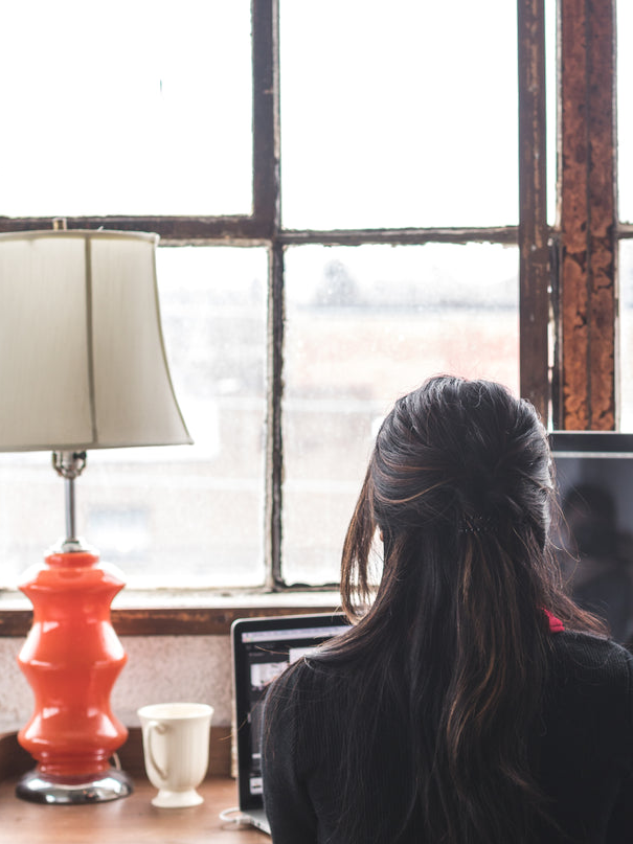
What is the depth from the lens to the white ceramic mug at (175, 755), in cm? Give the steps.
Edges: (175, 703), (175, 808)
Real size across the view ≈ 14.2 cm
Size in pixels = 808 - 703 = 105 px
Focal length ≈ 1200 px
Depth = focal length · real size / size in pixels = 1200 · 14.2 / 105 = 162.3 cm
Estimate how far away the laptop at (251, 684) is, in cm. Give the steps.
Edges: (316, 612), (234, 824)
Real size across the view ≈ 30.9 cm
Size in pixels = √((316 - 234)² + (824 - 612)²) = 227 px
Depth = focal length · real size / size in pixels = 1200 · 30.9 / 227 = 163.3 cm
